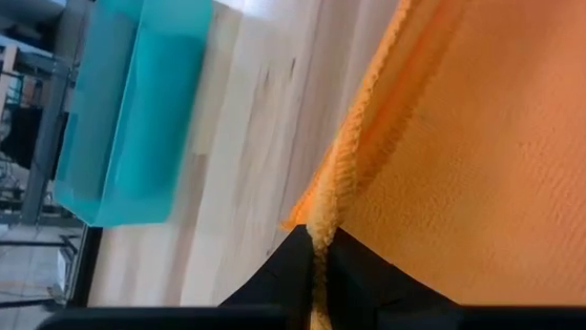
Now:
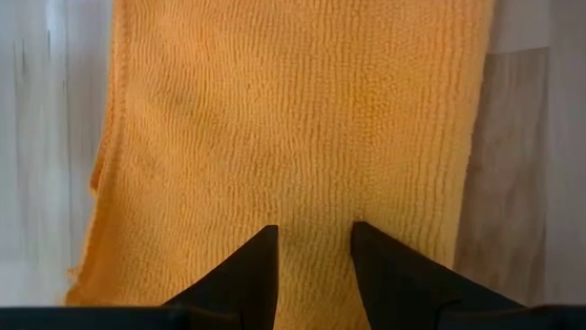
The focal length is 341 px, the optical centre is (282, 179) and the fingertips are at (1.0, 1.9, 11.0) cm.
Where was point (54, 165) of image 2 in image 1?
[276, 157]
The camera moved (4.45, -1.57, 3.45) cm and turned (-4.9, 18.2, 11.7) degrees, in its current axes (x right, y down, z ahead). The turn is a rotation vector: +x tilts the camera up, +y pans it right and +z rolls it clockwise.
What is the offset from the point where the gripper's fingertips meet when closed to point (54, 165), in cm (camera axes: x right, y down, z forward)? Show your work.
Same point in image 1: (276, 157)
Lens distortion: small
Without the rotation = (276, 157) rotated by (4.9, -18.2, -11.7) degrees = (155, 139)
Shift in x = 155 - 54 = 101 px
Pixels from centre = 155 - 282 = -127 px
Depth = (focal length · move right - pixels from centre · move ahead) / shift = (341 · 4.45 - (-127) · 3.45) / 101 = (1517.45 - (-438.15)) / 101 = 1955.6 / 101 = 19.4 cm
Right of the camera = (x - centre x) · depth / focal length = (54 - 282) · 19.4 / 341 = -13.0 cm
Down from the camera = (y - centre y) · depth / focal length = (165 - 179) · 19.4 / 341 = -0.8 cm
From the fingertips = (right, down, depth) - fingertips = (-13.0, -0.8, 19.4) - (1.0, 1.9, 11.0) = (-14.0, -2.7, 8.4) cm
Between the fingers? no
